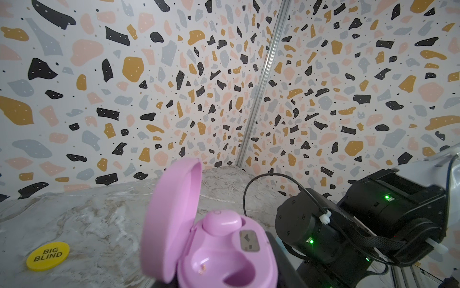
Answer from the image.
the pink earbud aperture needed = 12 mm.
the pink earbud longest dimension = 20 mm.
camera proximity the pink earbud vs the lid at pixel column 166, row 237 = The lid.
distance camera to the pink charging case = 70 mm.
